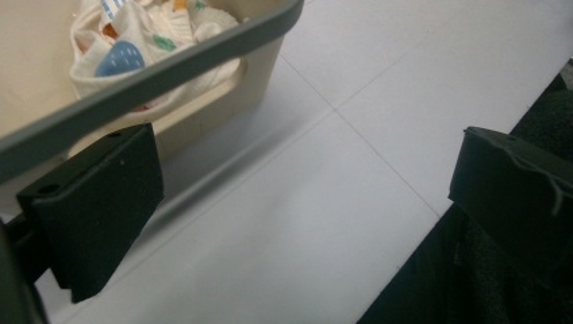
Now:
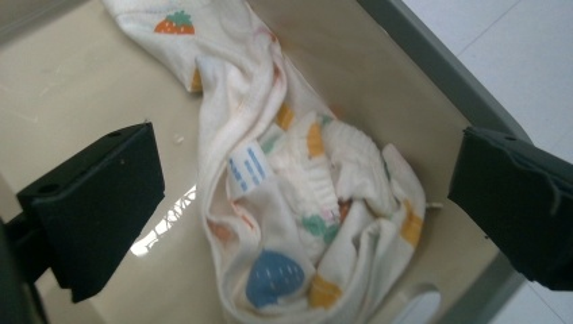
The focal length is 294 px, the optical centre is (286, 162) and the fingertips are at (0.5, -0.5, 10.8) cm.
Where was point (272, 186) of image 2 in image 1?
[128, 6]
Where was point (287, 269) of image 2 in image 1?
[127, 51]
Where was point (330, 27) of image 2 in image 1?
out of view
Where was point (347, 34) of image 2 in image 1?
out of view
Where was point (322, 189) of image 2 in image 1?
[181, 31]
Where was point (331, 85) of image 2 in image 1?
out of view
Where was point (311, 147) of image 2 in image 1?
[176, 4]
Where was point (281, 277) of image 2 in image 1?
[122, 57]
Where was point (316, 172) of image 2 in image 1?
[178, 20]
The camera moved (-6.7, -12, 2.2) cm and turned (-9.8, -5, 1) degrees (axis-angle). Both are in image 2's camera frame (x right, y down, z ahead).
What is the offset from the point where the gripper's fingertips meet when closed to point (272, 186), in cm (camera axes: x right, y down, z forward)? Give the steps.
In image 1: (128, 6)
Lens distortion: small
Corrected for the turn = (128, 6) rotated by (9.8, 5, -1) degrees = (141, -53)
Shift in y = -53 - 186 = -239 px
Pixels from centre = -53 - 162 = -215 px
Depth = (focal length * move down - pixels from centre * move ahead) / shift = (294 * (-12) - (-215) * 2.2) / (-239) = (-3528 - (-473)) / (-239) = -3055 / (-239) = 12.8 cm
Right of the camera = (x - centre x) * depth / focal length = (272 - 286) * 12.8 / 294 = -0.6 cm
Down from the camera = (y - centre y) * depth / focal length = (186 - 162) * 12.8 / 294 = 1.0 cm
From the fingertips = (right, down, depth) - fingertips = (-0.6, 1.0, 12.8) - (0.5, -0.5, 10.8) = (-1.1, 1.5, 2.0) cm
Would the fingertips close on that exact spot? no
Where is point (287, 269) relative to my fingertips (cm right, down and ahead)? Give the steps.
In image 1: (127, 51)
Lens distortion: small
Corrected for the turn = (127, 51) rotated by (9.8, 5, -1) degrees = (145, -2)
Shift in y = -2 - 269 = -271 px
Pixels from centre = -2 - 162 = -164 px
Depth = (focal length * move down - pixels from centre * move ahead) / shift = (294 * (-12) - (-164) * 2.2) / (-271) = (-3528 - (-360.8)) / (-271) = -3167.2 / (-271) = 11.7 cm
Right of the camera = (x - centre x) * depth / focal length = (287 - 286) * 11.7 / 294 = 0.0 cm
Down from the camera = (y - centre y) * depth / focal length = (269 - 162) * 11.7 / 294 = 4.3 cm
From the fingertips = (right, down, depth) - fingertips = (0.0, 4.3, 11.7) - (0.5, -0.5, 10.8) = (-0.5, 4.8, 0.9) cm
Would the fingertips close on that exact spot? no
